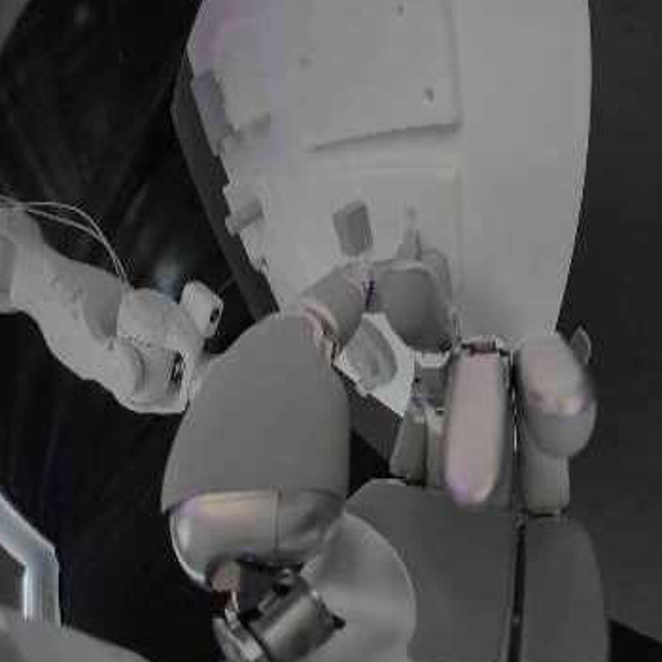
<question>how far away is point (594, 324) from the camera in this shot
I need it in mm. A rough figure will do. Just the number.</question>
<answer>76</answer>
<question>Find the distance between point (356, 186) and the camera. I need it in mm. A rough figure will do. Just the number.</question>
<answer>139</answer>
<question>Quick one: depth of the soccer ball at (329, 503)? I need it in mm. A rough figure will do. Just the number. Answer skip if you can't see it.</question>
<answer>skip</answer>
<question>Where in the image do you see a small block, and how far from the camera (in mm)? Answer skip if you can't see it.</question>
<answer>(354, 227), 141 millimeters</answer>
